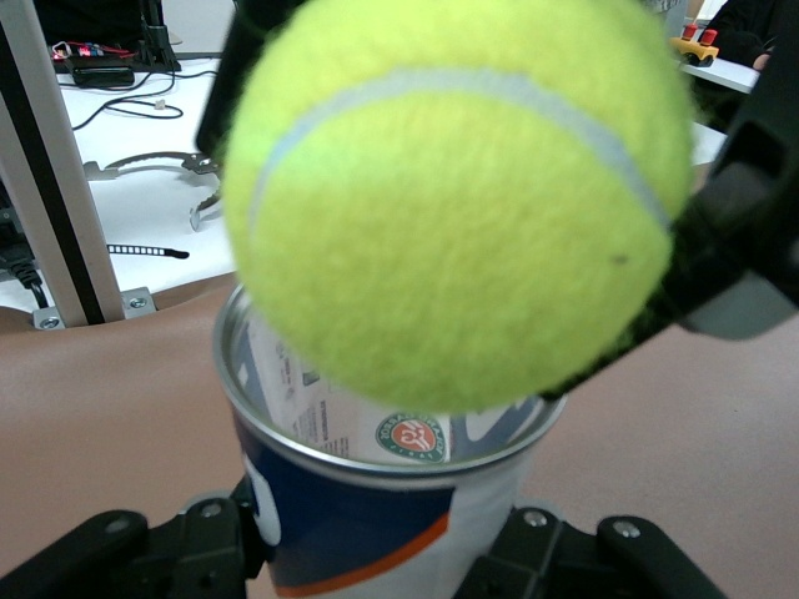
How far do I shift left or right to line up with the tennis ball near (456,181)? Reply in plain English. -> For the fingers to line up with the tennis ball near (456,181), the hand should shift 17 mm to the right.
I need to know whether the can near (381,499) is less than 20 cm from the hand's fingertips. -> yes
